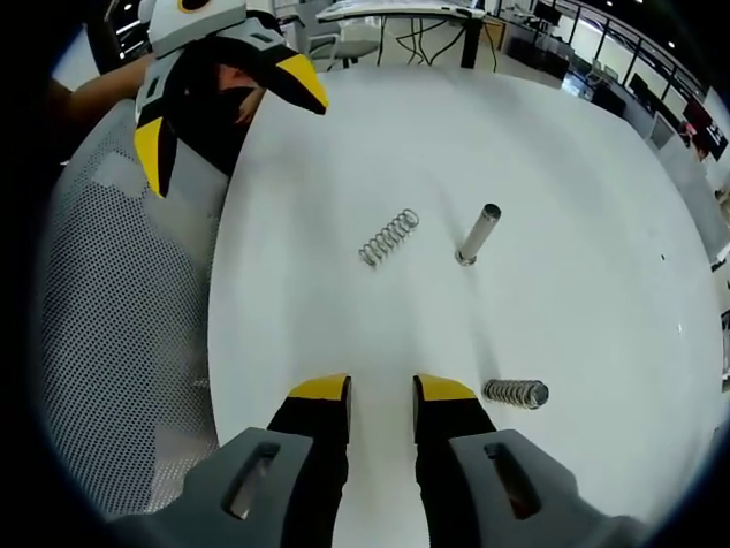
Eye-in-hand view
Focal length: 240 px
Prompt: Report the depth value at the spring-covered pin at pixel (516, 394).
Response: 9.5 cm.

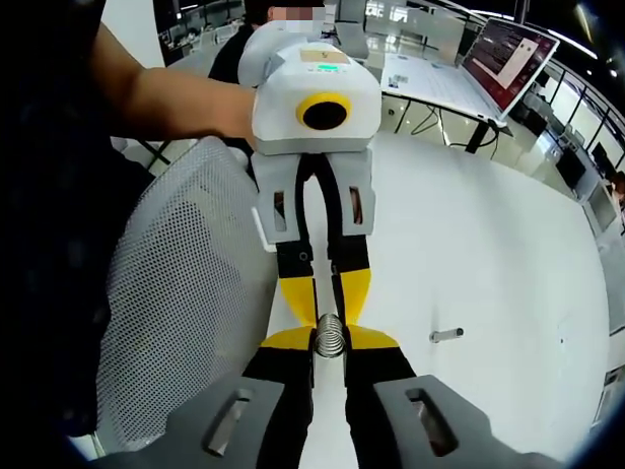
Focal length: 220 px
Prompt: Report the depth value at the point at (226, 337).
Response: 22.4 cm.

